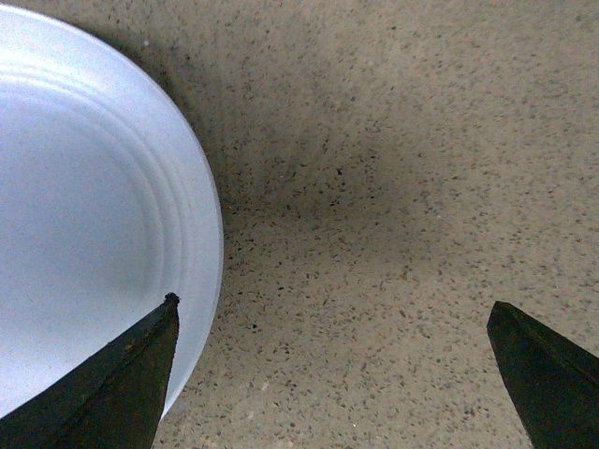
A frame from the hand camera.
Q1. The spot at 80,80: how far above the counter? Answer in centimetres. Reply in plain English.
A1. Relative to the counter, the height of the spot at 80,80 is 2.2 cm.

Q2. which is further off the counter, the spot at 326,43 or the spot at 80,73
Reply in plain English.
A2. Of the spot at 326,43 and the spot at 80,73, the spot at 80,73 is higher.

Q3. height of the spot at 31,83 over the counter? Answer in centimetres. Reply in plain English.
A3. The spot at 31,83 is 1.7 cm above the counter.

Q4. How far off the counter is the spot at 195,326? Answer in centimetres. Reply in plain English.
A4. The spot at 195,326 is 2.5 cm above the counter.

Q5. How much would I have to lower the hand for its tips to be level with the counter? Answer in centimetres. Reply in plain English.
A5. The fingertips are 9.4 cm off the counter.

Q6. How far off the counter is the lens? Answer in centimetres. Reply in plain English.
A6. The lens's height over the counter is 19.4 cm.

